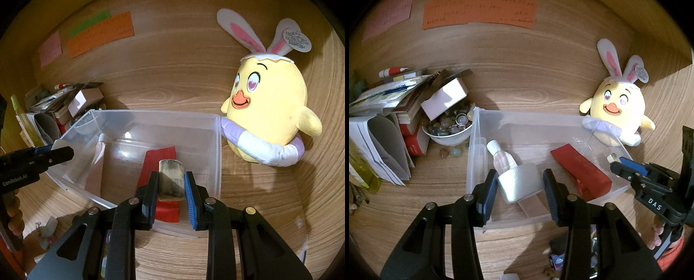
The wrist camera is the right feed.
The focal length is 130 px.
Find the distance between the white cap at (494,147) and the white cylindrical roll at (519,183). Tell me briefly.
Straight line: 12.7cm.

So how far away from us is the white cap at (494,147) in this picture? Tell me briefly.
Its depth is about 21.4cm.

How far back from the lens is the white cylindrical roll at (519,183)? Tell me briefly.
9.6cm or so.

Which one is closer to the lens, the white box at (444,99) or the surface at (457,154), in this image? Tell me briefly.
It's the white box at (444,99).

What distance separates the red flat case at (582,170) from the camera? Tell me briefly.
About 21.3cm.

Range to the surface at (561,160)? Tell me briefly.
The surface at (561,160) sits about 23.6cm away.

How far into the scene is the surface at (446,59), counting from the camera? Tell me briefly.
Maybe 18.1cm.

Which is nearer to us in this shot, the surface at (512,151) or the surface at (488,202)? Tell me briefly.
The surface at (488,202) sits closer.

